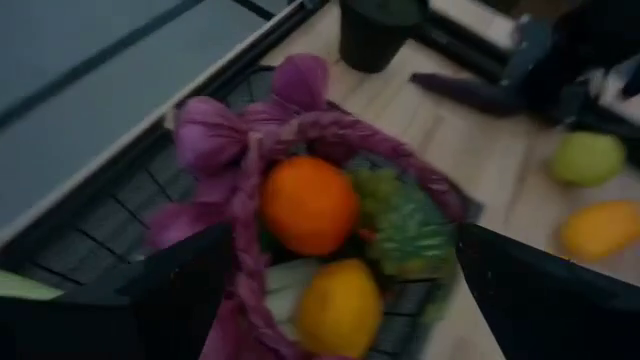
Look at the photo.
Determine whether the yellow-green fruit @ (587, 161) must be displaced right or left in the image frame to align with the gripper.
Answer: left
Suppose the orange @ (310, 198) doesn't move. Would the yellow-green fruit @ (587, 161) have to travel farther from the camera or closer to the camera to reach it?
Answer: closer
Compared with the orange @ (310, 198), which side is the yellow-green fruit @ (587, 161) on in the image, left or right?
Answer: right
